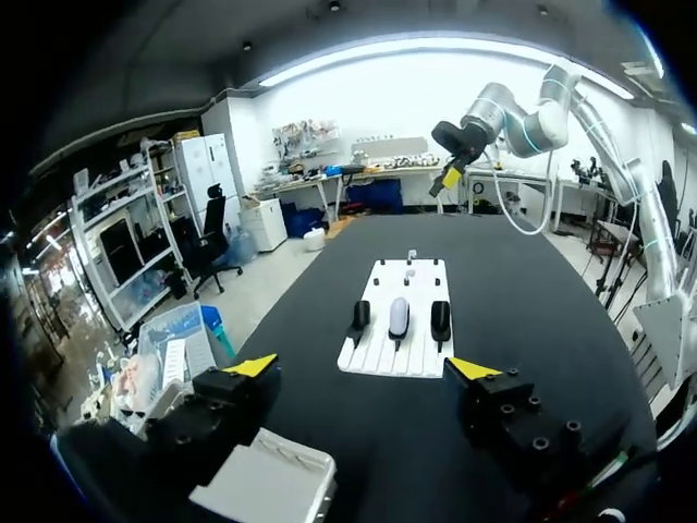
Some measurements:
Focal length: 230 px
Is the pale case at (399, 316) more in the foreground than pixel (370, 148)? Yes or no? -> Yes.
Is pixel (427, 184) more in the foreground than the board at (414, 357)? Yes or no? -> No.
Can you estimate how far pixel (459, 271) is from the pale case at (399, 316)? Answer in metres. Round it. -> 0.24 m.
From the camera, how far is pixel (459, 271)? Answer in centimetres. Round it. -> 47 cm.
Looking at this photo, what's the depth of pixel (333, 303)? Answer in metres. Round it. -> 0.44 m.
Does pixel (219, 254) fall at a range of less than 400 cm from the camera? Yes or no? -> Yes.
